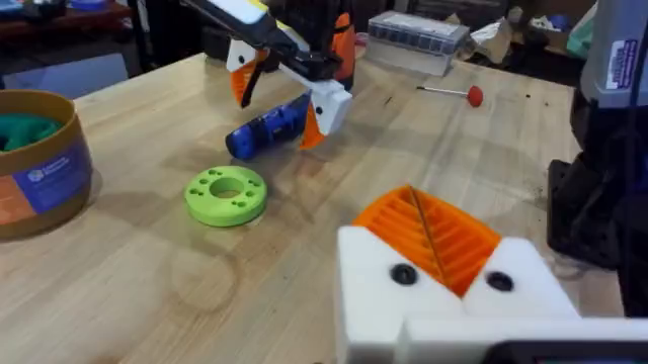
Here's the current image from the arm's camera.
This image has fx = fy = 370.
Prompt: Before the grasp: does the lime green disc at <226, 192> fit within a 0.042 m grip aperture?
Response: nope

Prompt: Camera distance of the lime green disc at <226, 192>, in m?
Response: The range from the camera to the lime green disc at <226, 192> is 0.434 m.

